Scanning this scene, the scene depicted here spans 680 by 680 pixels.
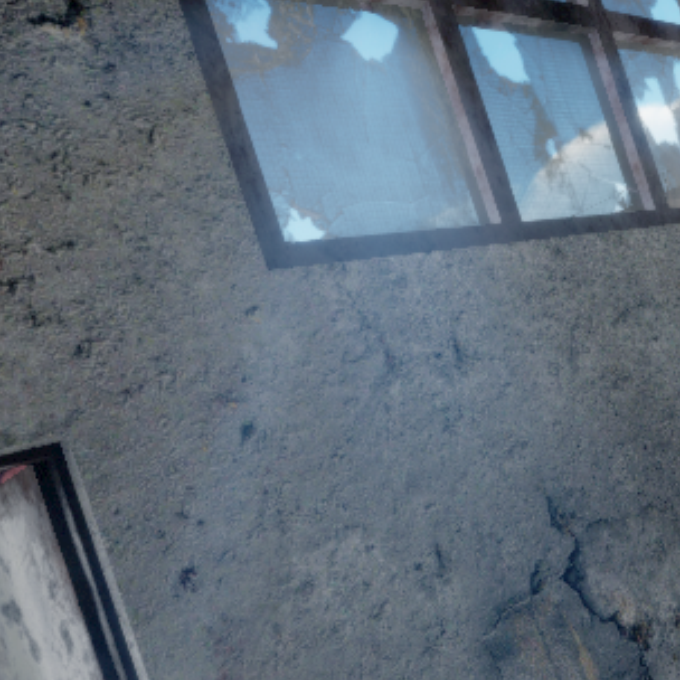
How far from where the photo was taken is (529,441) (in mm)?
2974

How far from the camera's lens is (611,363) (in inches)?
135

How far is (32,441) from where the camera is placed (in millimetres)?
1981

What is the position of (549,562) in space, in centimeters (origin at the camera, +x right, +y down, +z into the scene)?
(87, 93, 282)

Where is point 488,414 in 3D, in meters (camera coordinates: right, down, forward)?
(0.61, 0.32, 2.90)

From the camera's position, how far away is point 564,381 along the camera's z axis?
3.21 meters

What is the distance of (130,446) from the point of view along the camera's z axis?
6.93 ft

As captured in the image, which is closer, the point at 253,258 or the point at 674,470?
the point at 253,258

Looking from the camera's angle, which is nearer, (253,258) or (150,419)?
(150,419)

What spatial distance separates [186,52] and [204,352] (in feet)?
3.50

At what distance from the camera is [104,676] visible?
2024 mm

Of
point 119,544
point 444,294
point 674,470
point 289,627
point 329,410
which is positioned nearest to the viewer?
point 119,544

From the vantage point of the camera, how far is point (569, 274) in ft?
11.4

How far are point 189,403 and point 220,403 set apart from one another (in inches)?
4.1

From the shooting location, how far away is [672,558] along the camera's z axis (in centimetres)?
324

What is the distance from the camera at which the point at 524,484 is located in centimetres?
288

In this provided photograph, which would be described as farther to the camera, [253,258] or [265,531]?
[253,258]

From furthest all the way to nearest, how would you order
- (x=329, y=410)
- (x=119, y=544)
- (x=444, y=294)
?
1. (x=444, y=294)
2. (x=329, y=410)
3. (x=119, y=544)

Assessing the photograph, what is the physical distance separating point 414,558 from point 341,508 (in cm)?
35

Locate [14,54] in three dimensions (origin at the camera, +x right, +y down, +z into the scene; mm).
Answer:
(-951, -807, 2355)

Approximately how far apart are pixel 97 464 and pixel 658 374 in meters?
2.81

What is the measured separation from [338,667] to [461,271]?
169 centimetres

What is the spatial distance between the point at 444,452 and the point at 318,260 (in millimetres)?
862
